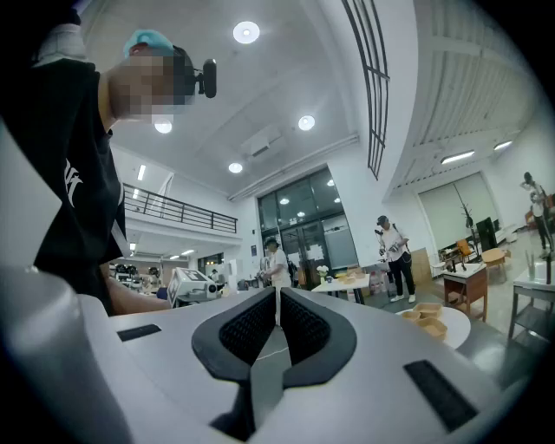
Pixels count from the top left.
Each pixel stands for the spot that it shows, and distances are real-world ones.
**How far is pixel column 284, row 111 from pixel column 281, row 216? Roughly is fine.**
It comes to 3.7 m.

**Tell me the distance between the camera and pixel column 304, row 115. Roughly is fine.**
It's about 3.1 m away.

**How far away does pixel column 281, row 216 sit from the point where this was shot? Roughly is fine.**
Somewhere near 5.4 m.

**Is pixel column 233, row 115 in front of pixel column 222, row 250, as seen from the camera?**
yep

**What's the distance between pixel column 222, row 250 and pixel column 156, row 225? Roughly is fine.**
Close to 3.1 m.

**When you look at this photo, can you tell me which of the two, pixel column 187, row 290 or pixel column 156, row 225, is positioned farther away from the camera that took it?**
I'd go with pixel column 156, row 225.

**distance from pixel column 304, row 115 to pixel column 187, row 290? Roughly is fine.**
Approximately 4.5 m.

